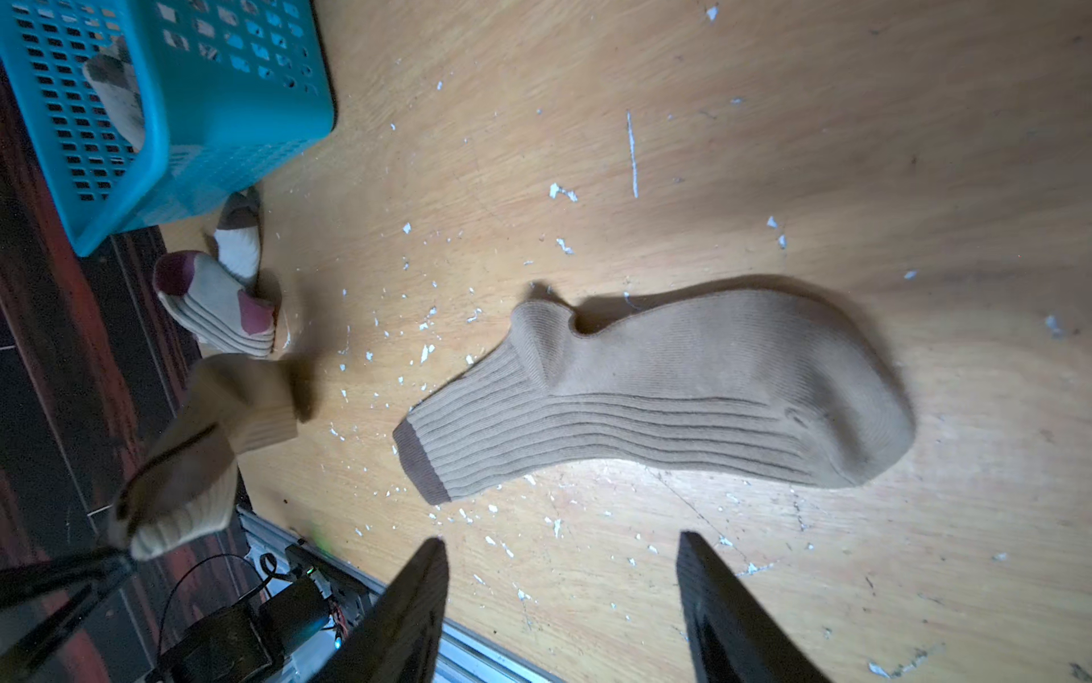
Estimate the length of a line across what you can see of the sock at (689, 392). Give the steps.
Real size ~ 25.9 cm
Opposite edges: (421, 403), (895, 384)
Apparent size = sqrt((895 - 421)**2 + (403 - 384)**2) = 474 px
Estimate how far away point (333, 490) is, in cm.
41.5
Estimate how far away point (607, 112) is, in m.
0.164
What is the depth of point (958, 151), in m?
0.111
